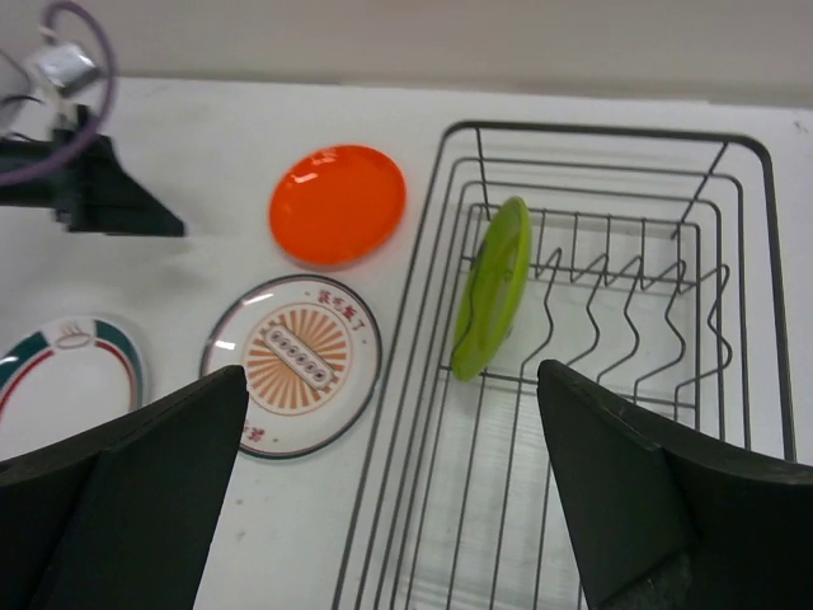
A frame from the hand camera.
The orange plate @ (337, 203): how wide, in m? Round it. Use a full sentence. From the image, the width of the orange plate @ (337, 203) is estimated at 0.15m.
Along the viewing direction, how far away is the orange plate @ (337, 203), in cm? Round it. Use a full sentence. The camera is separated from the orange plate @ (337, 203) by 55cm.
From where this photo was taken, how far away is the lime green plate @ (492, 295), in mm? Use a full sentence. From where the picture was taken, the lime green plate @ (492, 295) is about 366mm away.
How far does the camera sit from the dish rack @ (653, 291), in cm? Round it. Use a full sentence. The distance from the camera to the dish rack @ (653, 291) is 45cm.
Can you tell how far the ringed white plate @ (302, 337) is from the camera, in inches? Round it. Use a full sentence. The camera is separated from the ringed white plate @ (302, 337) by 19in.
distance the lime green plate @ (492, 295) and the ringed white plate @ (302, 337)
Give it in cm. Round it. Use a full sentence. The distance separating the lime green plate @ (492, 295) and the ringed white plate @ (302, 337) is roughly 21cm.
